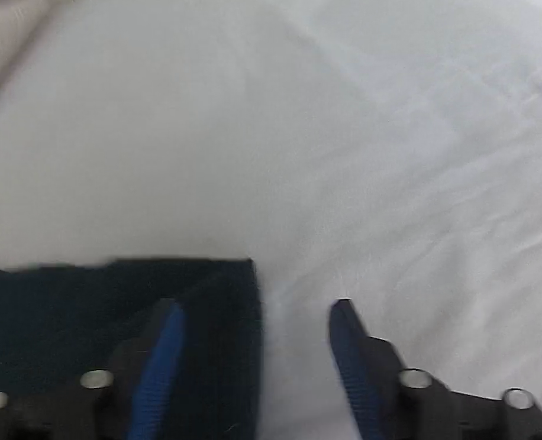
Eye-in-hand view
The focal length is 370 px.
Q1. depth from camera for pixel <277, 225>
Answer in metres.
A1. The camera is separated from pixel <277, 225> by 0.204 metres.

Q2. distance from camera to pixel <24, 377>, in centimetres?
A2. Pixel <24, 377> has a depth from the camera of 16.4 centimetres.

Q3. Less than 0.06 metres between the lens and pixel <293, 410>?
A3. nope

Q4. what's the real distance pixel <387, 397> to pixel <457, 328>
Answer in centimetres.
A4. The vector from pixel <387, 397> to pixel <457, 328> has a length of 9.2 centimetres.

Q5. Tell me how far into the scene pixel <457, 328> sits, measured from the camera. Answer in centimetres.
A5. In this image, the depth of pixel <457, 328> is roughly 14.6 centimetres.

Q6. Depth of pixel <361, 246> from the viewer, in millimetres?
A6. Pixel <361, 246> sits 183 millimetres from the camera.

